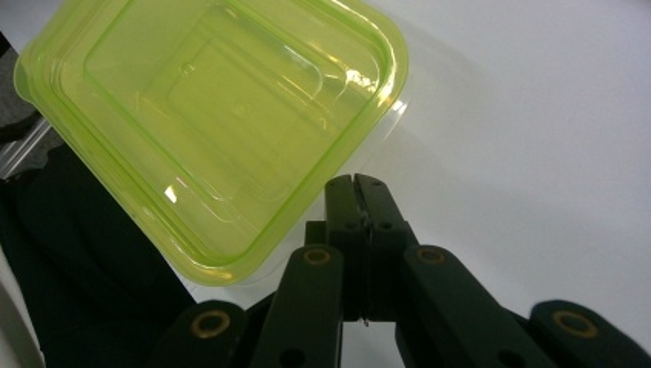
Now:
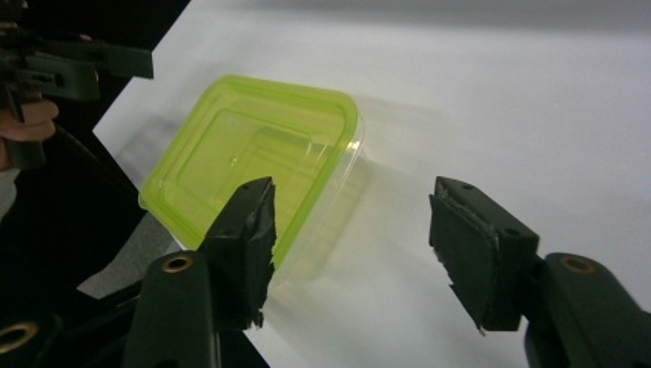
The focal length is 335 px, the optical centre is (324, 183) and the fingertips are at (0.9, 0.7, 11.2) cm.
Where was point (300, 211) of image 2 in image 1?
[307, 183]
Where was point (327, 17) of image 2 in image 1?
out of view
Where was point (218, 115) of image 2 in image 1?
out of view
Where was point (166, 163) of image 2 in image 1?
[62, 30]
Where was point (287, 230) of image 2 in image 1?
[283, 207]
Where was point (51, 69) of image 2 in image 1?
out of view
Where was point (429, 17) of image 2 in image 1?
out of view
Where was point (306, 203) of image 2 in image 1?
[317, 172]
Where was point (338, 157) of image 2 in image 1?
[375, 119]
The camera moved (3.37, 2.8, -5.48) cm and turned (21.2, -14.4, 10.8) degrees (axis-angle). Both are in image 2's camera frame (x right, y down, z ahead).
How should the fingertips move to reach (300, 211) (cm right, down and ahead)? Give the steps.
In image 1: (307, 183)
Lens distortion: small
With the camera's turn undone = (307, 183) rotated by (-21.2, 14.4, -10.8) degrees = (408, 309)
Shift in x = 408 - 300 = 108 px
Pixels from centre = 408 - 324 = 84 px
Depth = (focal length * move right - pixels from centre * move ahead) / shift = (335 * 3.37 - 84 * (-5.48)) / 108 = (1128.95 - (-460.32)) / 108 = 1589.27 / 108 = 14.7 cm
Right of the camera = (x - centre x) * depth / focal length = (300 - 324) * 14.7 / 335 = -1.1 cm
Down from the camera = (y - centre y) * depth / focal length = (211 - 183) * 14.7 / 335 = 1.2 cm
Offset = (right, down, depth) - fingertips = (-1.1, 1.2, 14.7) - (0.9, 0.7, 11.2) = (-2.0, 0.5, 3.5) cm
If I closed now, would that point be between the fingertips? no
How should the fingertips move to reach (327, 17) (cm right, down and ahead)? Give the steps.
In image 1: out of view, so can't triangulate
Estimated depth ≈ 29.4 cm
Right of the camera = (x - centre x) * depth / focal length = (327 - 324) * 29.4 / 335 = 0.3 cm
Down from the camera = (y - centre y) * depth / focal length = (17 - 183) * 29.4 / 335 = -14.6 cm
Offset = (right, down, depth) - fingertips = (0.3, -14.6, 29.4) - (0.9, 0.7, 11.2) = (-0.6, -15.3, 18.2) cm
If I closed now, would that point be between the fingertips? no
